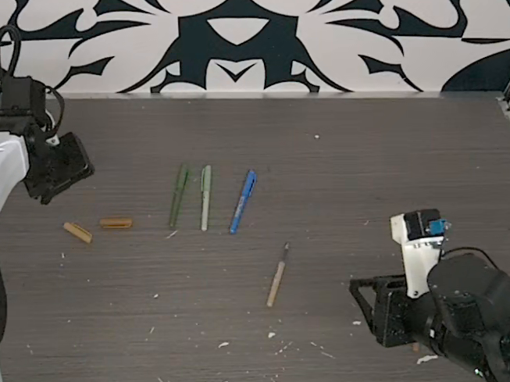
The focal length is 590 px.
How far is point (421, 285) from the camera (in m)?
0.642
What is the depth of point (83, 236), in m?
1.026
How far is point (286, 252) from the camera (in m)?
1.003
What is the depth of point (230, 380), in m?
0.867
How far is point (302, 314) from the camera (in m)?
0.938
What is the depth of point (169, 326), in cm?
92.8
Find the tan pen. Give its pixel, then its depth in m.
(279, 269), 0.978 m
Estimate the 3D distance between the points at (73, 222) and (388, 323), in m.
0.598
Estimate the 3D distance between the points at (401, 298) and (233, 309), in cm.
36.7
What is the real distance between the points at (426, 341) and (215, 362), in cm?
37.9
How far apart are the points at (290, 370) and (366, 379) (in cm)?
11.3
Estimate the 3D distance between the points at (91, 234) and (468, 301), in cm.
66.6
